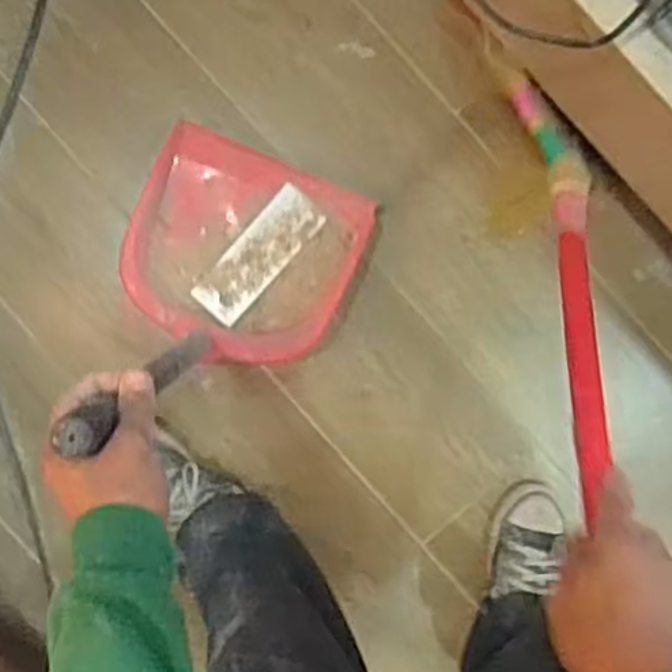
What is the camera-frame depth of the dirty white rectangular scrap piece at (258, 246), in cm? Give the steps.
Opposite edges: (310, 199), (206, 312)
Physical span across the view ≈ 19.5 cm
Apparent span = √((310 - 206)² + (312 - 199)²) = 154 px
Focal length ≈ 860 px
Distance from the camera = focal length × physical span / apparent span = 860 × 19.5 / 154 = 108.9 cm
